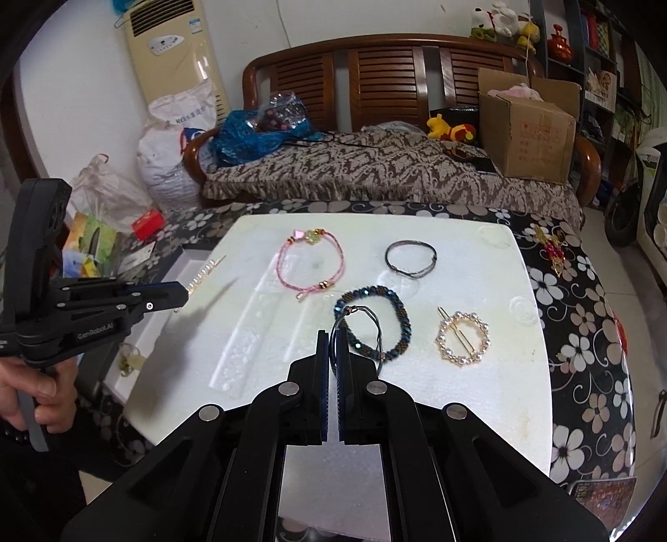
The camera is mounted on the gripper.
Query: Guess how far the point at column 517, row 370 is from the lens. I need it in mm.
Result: 137 millimetres, roughly.
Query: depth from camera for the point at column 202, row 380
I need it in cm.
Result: Maybe 17.5 centimetres.
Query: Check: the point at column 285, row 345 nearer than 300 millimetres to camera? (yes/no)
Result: yes
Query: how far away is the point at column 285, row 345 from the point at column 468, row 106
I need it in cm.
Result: Approximately 128.8 centimetres.
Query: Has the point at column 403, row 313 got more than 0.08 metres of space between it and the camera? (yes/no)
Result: yes
